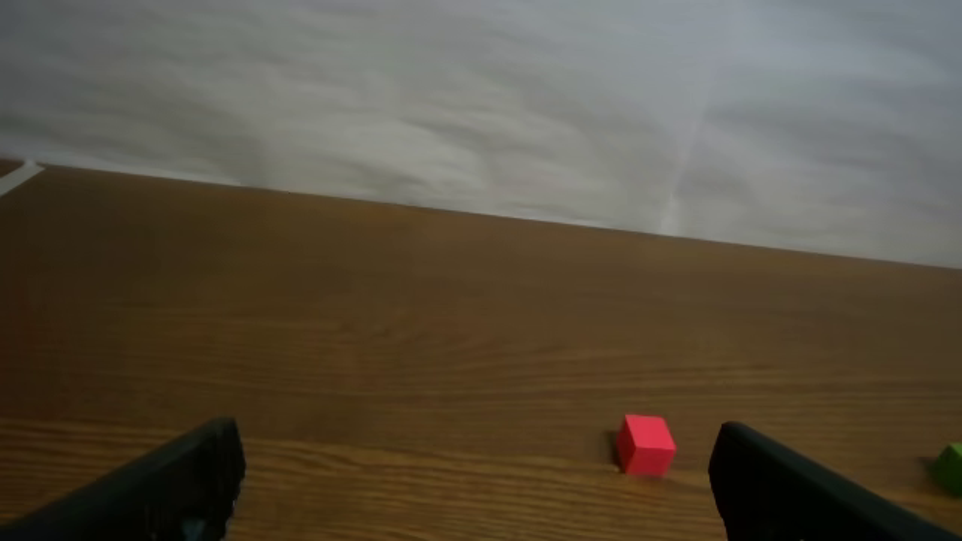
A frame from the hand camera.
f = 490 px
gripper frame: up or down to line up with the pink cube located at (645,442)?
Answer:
Down
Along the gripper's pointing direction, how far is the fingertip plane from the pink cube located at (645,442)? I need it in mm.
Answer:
Approx. 156 millimetres
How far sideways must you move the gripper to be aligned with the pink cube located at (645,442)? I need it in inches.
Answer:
4 inches right
